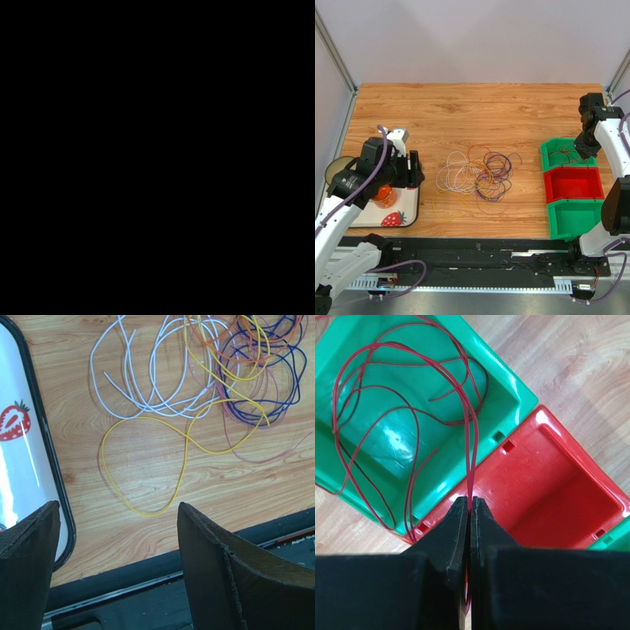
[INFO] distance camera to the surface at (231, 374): 14.4 in.
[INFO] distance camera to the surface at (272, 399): 15.8 in.
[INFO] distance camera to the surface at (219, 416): 14.9 in.
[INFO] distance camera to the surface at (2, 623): 2.9 in.
